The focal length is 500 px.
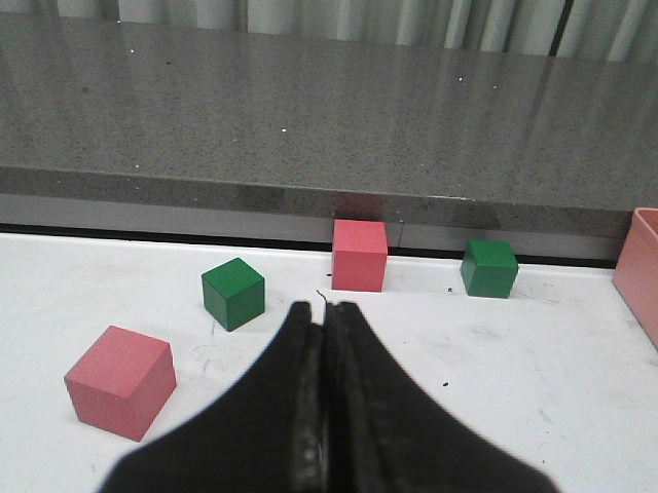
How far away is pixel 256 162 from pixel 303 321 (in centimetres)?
54.0

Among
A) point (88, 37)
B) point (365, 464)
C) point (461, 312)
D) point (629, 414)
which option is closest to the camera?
point (365, 464)

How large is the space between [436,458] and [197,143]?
25.36 inches

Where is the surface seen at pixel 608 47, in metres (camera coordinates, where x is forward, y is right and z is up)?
(1.128, 0.617, 0.391)

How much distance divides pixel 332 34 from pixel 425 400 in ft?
3.75

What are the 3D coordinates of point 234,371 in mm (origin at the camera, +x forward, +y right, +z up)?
(487, -91, -142)

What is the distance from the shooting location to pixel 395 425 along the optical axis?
0.07 metres

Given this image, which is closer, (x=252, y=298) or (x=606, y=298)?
(x=252, y=298)

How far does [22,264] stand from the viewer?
592mm

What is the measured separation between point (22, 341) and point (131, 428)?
172mm

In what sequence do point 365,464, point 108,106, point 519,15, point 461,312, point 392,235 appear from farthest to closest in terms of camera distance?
point 519,15 > point 108,106 > point 392,235 > point 461,312 > point 365,464

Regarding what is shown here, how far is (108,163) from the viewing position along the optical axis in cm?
60.5

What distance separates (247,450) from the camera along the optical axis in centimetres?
6.1

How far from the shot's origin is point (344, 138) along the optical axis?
2.325 feet

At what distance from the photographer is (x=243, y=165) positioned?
624 mm

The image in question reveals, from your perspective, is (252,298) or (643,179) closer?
(252,298)

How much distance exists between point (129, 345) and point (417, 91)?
0.65 meters

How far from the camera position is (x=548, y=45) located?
1.12 metres

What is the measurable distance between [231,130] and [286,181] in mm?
152

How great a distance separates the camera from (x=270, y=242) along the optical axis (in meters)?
0.65

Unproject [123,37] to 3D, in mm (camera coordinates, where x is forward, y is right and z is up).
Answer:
(1008, -408, 369)

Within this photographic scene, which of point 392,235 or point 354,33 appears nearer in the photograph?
point 392,235

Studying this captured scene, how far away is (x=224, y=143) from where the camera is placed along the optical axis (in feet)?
2.19
